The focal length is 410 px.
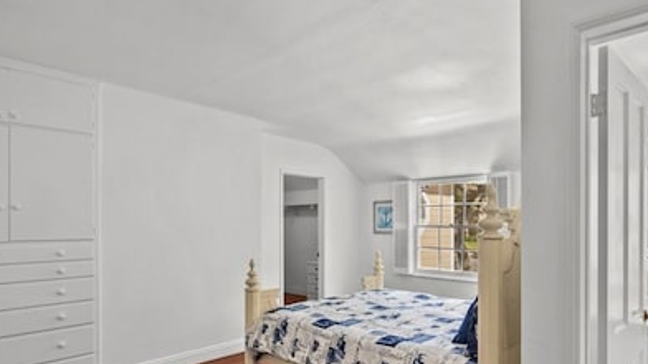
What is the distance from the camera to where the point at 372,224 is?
595 cm

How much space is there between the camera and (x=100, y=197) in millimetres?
3583

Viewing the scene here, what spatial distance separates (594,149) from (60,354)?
3.70m

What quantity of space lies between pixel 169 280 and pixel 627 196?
3.58 meters

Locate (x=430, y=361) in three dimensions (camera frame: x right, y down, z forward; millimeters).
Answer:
(591, 986, 2127)

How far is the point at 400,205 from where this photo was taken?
5.55 metres

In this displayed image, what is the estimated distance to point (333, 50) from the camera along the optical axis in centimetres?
273

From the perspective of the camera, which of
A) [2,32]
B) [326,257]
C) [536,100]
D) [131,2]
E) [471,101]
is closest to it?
[536,100]

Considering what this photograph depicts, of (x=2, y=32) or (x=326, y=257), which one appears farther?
(x=326, y=257)

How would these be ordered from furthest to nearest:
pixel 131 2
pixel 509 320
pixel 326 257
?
pixel 326 257
pixel 131 2
pixel 509 320

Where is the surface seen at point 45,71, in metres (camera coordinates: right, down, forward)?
(-1.95, -0.76, 3.42)

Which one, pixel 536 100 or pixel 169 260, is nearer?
pixel 536 100

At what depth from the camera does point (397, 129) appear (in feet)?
14.4

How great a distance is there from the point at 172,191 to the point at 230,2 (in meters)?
2.17

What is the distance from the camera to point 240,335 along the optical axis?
4.29 m

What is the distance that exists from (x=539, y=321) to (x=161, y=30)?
100 inches

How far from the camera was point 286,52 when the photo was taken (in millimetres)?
2822

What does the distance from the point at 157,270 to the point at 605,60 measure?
11.9ft

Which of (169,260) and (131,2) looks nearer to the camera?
(131,2)

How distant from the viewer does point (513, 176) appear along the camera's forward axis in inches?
176

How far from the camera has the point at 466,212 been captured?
514 centimetres

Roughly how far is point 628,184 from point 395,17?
4.62ft

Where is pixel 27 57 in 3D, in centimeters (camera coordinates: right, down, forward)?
(-195, -81, 323)
